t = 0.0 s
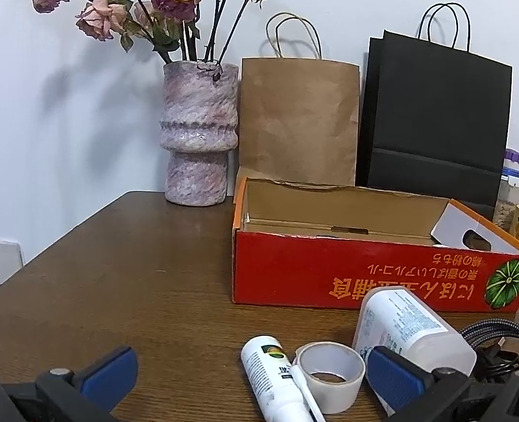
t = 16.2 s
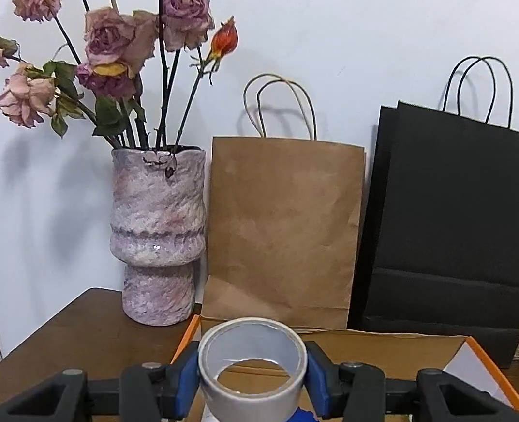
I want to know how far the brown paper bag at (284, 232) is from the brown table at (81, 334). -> Straight line: 0.308 m.
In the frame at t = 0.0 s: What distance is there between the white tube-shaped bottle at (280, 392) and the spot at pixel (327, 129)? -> 0.489 m
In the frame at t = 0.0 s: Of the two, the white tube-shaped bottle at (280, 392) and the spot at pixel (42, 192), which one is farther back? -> The spot at pixel (42, 192) is farther.
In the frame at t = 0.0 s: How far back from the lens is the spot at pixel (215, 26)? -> It's roughly 0.496 m from the lens.
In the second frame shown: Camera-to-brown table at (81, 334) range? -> Its depth is about 0.427 m.
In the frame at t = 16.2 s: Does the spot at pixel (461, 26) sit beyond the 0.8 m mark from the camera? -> no
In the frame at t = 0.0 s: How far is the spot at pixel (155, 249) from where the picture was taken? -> 0.425 m, roughly.
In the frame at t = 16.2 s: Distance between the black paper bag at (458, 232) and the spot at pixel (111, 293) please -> Somewhere around 0.529 m.
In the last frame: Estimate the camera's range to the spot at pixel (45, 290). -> That's 0.625 m.
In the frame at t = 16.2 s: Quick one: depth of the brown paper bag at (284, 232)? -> Looks like 0.469 m.
